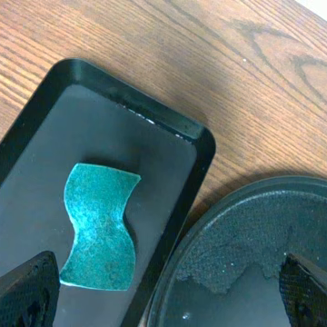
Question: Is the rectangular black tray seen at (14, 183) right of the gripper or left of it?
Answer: Left.

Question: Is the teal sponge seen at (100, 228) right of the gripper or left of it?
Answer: Left.

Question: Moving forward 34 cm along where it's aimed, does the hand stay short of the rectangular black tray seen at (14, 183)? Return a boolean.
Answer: False

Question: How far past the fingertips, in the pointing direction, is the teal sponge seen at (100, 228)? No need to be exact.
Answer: 6 in.

